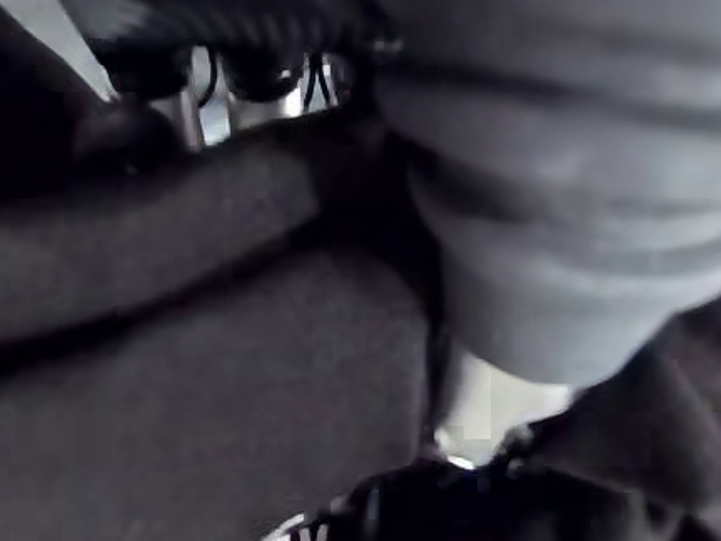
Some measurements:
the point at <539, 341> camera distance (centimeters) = 6.2
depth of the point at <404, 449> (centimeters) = 8.2
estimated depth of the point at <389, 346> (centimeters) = 7.8
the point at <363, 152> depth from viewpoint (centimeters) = 8.1
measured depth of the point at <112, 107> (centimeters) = 10.2
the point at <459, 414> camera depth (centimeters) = 7.9
